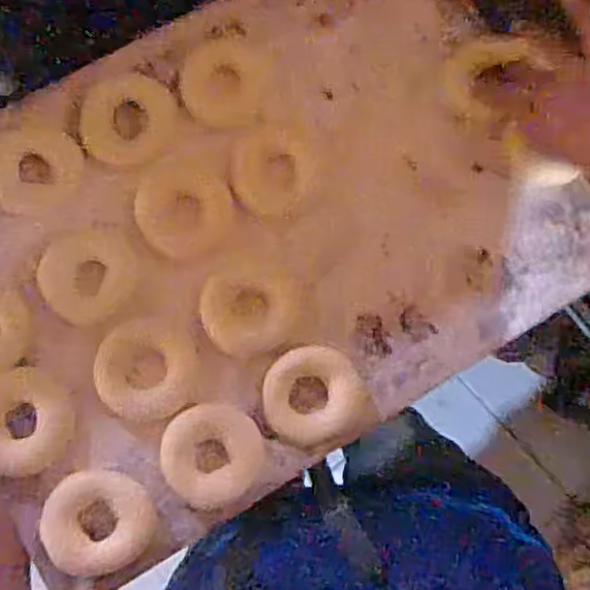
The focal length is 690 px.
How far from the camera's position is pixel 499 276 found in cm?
66.5

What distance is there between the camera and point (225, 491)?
2.008 ft

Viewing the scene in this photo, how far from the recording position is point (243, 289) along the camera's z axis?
0.62 metres

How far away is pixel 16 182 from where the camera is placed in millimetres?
607

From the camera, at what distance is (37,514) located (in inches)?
23.19

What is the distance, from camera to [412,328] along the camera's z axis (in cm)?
65.1

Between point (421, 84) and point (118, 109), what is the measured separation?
0.968 feet

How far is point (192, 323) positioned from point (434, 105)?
31.8 centimetres

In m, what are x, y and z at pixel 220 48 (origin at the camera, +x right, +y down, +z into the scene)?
(-0.072, -0.237, 0.648)

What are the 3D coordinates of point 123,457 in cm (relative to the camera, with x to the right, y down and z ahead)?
(-15.2, 14.3, 60.3)

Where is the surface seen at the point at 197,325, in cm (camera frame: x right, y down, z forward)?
(-8.8, 2.8, 61.6)

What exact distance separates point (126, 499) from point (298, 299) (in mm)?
233

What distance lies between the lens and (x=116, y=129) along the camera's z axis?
24.54 inches

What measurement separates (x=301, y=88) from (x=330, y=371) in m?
0.27

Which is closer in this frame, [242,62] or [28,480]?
[28,480]

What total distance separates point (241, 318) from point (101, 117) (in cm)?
22.8

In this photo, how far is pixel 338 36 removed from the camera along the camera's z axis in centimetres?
67.0

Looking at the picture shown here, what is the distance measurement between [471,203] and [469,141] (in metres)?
0.06

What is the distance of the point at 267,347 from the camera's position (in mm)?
623

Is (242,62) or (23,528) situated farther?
(242,62)
